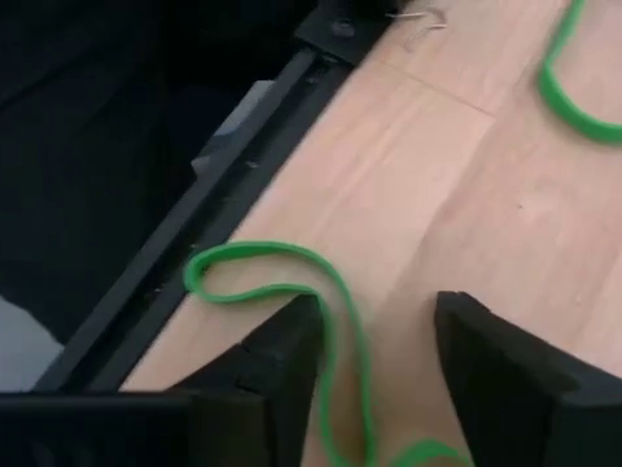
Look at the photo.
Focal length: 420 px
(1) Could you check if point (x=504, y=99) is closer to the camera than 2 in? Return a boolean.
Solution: False
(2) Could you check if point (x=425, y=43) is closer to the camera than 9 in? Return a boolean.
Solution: True
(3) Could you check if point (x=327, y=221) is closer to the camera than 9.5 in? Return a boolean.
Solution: True
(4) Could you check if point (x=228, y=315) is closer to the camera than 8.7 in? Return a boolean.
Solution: True
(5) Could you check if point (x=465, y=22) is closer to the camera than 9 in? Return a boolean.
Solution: True
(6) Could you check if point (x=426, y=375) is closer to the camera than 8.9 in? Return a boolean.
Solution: True
